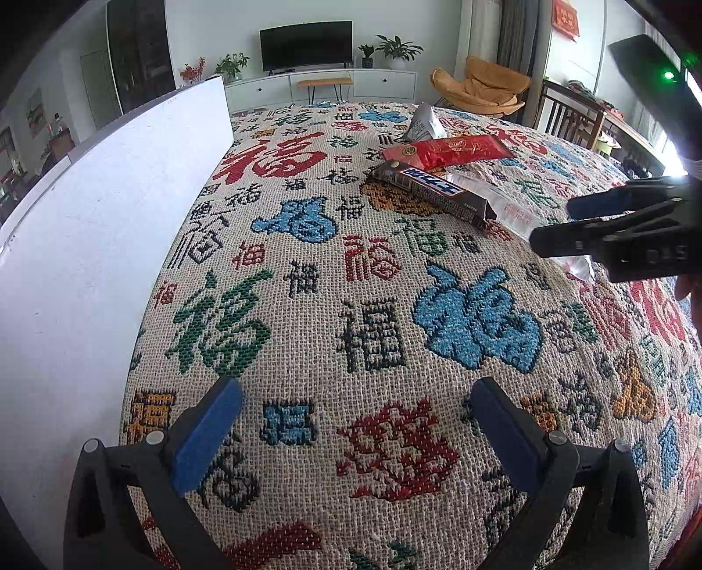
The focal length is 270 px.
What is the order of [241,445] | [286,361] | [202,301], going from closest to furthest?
1. [241,445]
2. [286,361]
3. [202,301]

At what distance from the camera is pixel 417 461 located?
93 mm

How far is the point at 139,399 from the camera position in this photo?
101mm

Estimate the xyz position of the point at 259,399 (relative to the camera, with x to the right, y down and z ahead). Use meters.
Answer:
(-0.042, 0.043, 0.108)

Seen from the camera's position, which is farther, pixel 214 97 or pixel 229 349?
pixel 214 97

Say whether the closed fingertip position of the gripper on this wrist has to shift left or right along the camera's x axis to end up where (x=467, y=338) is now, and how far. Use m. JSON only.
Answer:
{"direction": "right", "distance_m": 0.056}

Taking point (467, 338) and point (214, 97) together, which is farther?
point (214, 97)

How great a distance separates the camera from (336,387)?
0.112m

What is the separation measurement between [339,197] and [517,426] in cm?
18.7

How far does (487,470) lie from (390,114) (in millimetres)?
455

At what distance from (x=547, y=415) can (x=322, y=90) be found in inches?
107.43

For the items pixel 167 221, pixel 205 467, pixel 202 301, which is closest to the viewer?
pixel 205 467

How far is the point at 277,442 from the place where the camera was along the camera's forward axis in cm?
9.7

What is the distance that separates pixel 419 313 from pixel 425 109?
23.1cm

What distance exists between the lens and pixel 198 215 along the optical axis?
18.9 cm

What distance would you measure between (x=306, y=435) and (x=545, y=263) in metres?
0.188

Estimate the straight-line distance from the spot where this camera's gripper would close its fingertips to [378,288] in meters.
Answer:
0.046

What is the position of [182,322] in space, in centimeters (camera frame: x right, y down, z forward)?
(-9.8, 1.1, 13.0)

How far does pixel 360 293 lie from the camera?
0.143 metres

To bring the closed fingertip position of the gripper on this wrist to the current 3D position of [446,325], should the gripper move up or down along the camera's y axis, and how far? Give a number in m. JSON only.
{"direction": "up", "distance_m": 0.023}

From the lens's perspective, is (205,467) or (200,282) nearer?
(205,467)

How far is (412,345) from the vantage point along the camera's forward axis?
0.124m

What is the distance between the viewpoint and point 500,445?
74 mm

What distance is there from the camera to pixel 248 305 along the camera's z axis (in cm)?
13.7

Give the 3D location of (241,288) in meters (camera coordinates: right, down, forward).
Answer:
(-0.065, -0.008, 0.144)

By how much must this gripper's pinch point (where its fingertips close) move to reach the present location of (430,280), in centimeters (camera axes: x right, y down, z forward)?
(4.2, -4.7, 1.8)

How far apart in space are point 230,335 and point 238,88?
285.5 centimetres
